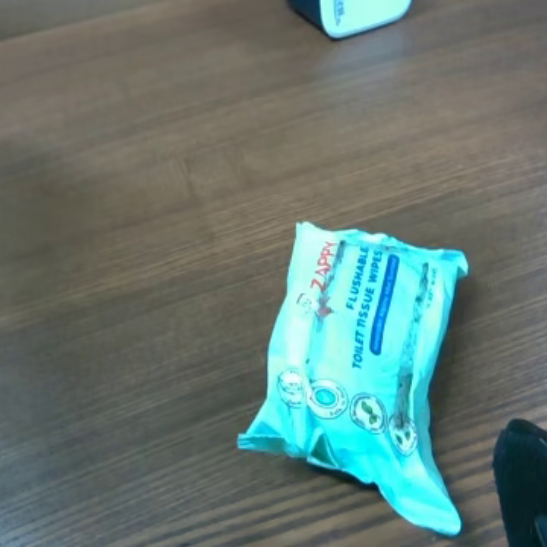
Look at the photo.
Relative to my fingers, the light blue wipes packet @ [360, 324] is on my right.
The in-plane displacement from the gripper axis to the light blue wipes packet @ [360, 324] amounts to 4.5 cm to the right and 2.9 cm down.
